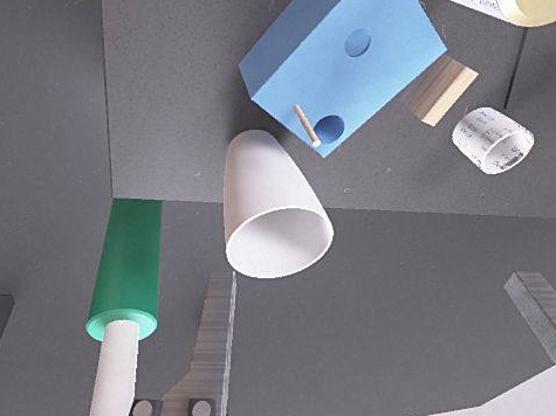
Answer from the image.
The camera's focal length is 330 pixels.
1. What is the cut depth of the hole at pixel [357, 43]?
Around 3 mm
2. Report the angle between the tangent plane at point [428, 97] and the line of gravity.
Around 0 degrees
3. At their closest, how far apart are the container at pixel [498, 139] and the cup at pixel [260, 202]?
Around 181 mm
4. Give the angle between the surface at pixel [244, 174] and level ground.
Around 84 degrees
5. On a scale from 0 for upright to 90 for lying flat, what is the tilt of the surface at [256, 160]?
Around 7 degrees
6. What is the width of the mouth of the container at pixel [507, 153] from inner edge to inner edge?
Around 46 mm
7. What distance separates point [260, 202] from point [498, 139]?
Around 243 mm
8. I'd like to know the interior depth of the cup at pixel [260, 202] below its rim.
Around 109 mm
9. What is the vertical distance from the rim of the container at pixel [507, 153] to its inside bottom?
Around 41 mm
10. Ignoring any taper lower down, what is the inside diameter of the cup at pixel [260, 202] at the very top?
Around 74 mm
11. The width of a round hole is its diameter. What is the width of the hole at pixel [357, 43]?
Around 17 mm
